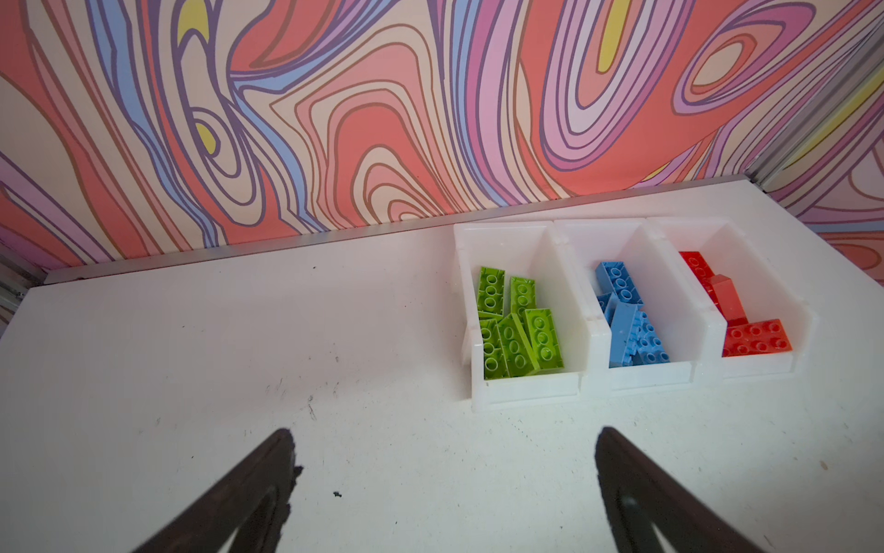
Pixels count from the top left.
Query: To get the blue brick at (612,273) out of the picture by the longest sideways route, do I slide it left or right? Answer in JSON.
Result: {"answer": "left"}
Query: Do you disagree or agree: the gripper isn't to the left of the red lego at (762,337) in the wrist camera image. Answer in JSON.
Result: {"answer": "disagree"}
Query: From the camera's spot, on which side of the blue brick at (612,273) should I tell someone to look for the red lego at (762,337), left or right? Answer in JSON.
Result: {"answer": "right"}
